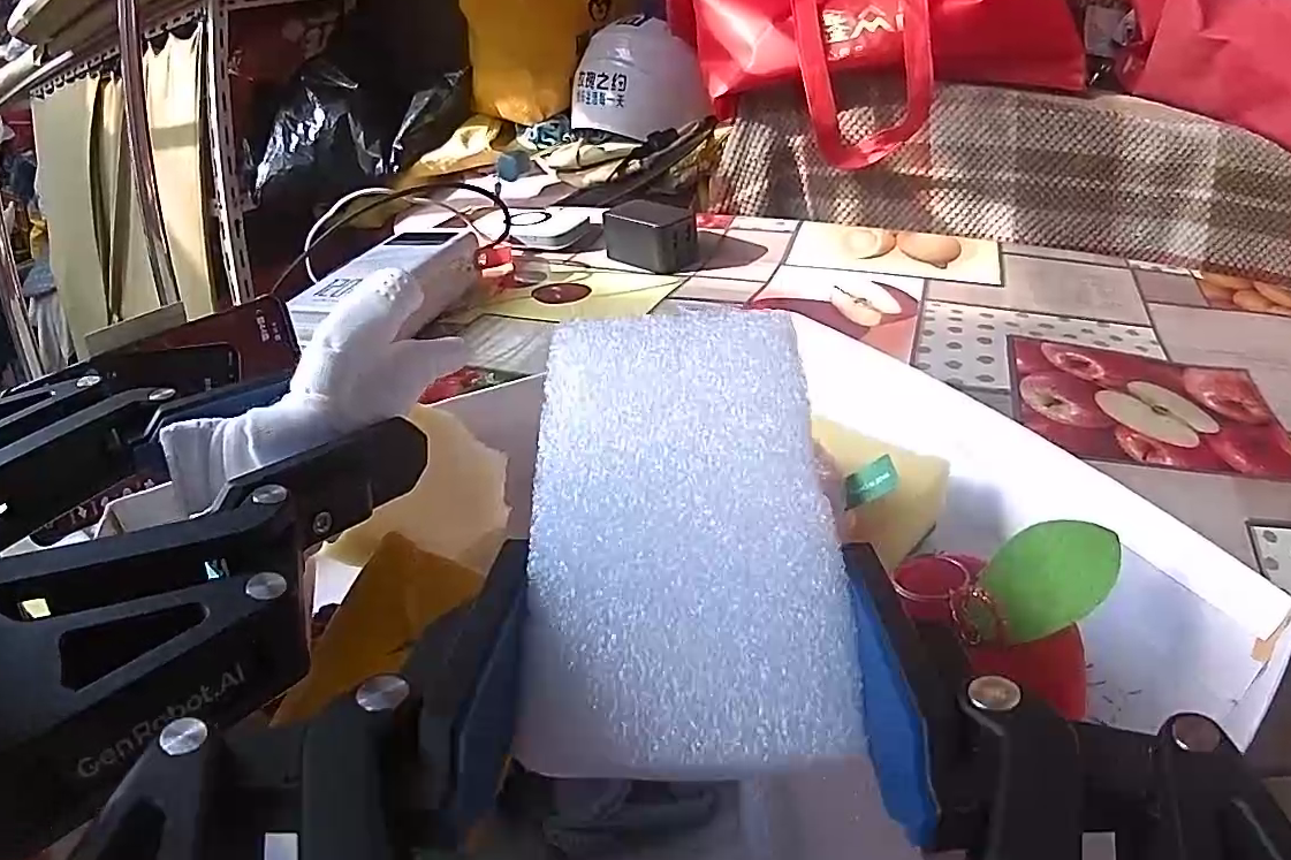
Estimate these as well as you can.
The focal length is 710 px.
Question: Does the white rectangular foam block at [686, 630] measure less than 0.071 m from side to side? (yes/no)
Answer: Yes

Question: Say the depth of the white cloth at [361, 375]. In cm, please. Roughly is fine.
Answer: About 14 cm.

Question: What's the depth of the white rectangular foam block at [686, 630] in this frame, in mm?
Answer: Its depth is about 106 mm.

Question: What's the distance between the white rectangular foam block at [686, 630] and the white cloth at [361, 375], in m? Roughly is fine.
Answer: Looks like 0.08 m.

